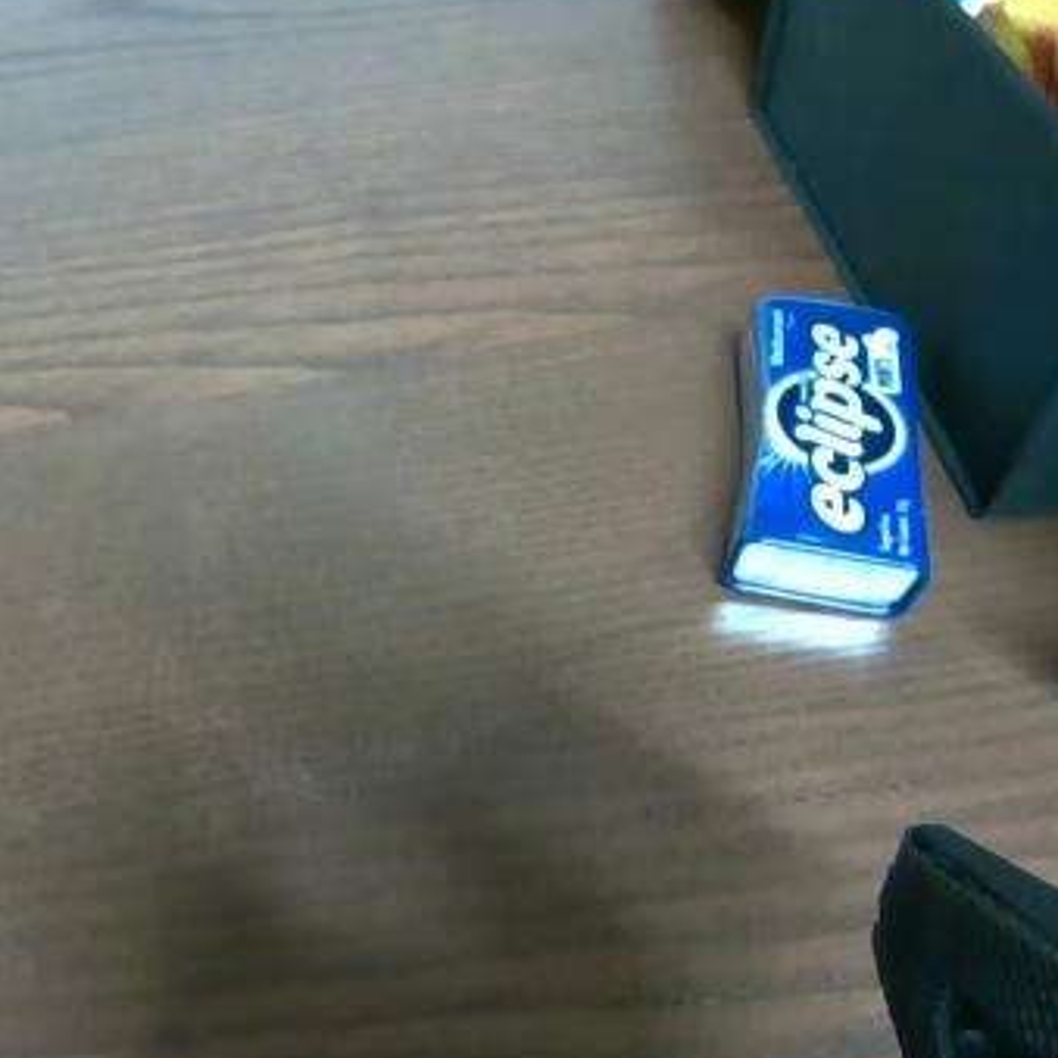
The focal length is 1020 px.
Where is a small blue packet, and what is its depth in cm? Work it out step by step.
Position in the image: (828, 544)
Endpoints: (743, 449), (917, 462)
Size in pixels = sqrt((917 - 743)**2 + (462 - 449)**2) = 174 px
Real size ~ 3.7 cm
Distance from the camera = focal length * real size / size in pixels = 1020 * 3.7 / 174 = 21.7 cm
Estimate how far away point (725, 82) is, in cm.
36.1
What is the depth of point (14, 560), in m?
0.250
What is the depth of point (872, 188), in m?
0.272
